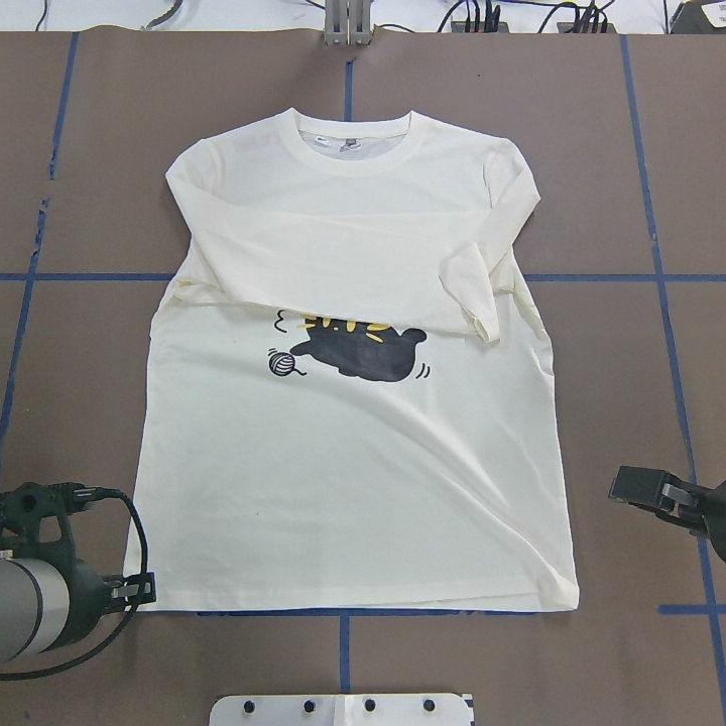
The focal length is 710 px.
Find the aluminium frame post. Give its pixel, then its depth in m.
(347, 22), 0.991 m
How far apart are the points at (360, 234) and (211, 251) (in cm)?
19.0
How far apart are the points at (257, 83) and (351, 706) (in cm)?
81.5
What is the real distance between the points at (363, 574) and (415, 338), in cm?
28.6
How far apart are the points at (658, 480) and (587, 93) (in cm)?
67.5
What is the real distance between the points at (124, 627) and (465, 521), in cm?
39.0
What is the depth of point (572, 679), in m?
0.73
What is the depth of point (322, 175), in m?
0.94
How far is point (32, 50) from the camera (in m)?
1.02
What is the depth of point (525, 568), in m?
0.77
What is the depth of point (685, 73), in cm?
102.1
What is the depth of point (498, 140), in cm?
96.4
